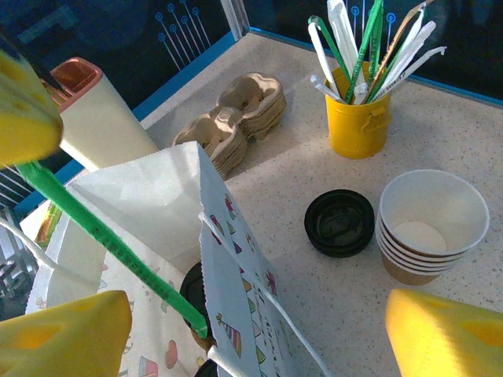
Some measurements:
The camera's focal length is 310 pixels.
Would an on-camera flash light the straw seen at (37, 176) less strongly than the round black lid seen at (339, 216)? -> no
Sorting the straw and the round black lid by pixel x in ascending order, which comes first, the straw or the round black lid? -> the straw
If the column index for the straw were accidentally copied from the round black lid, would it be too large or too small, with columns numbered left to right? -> too large
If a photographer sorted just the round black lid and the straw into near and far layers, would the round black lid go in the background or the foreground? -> the background
